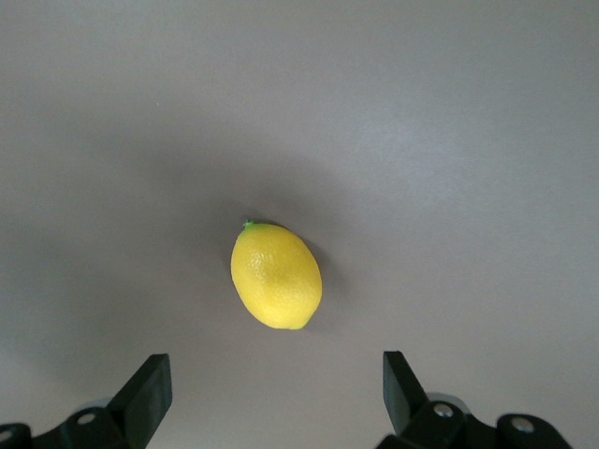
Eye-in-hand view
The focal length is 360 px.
The lemon measures 3.0 in across.
